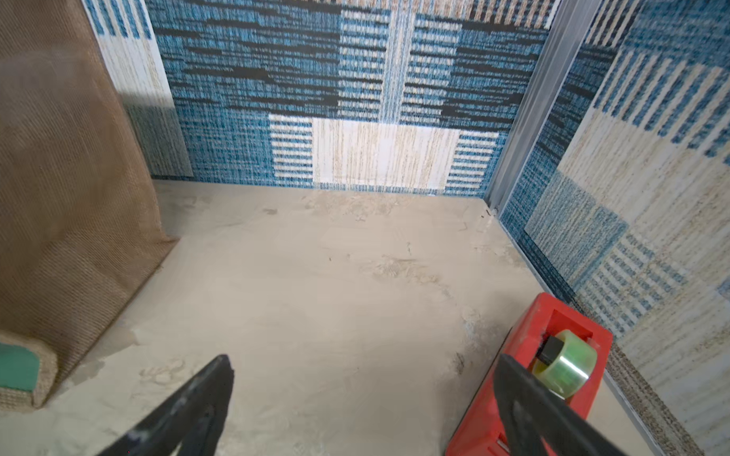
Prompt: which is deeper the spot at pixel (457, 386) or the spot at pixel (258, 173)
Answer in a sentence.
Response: It's the spot at pixel (258, 173).

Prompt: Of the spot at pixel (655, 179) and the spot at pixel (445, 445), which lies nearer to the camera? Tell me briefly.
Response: The spot at pixel (445, 445), I think.

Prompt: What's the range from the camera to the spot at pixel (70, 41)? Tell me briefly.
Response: 20.3 cm or so.

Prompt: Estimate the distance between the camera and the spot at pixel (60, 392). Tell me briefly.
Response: Close to 21.2 cm.

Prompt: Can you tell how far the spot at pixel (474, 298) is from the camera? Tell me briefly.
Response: Approximately 32.7 cm.

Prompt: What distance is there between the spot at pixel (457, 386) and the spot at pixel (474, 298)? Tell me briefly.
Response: About 10.8 cm.

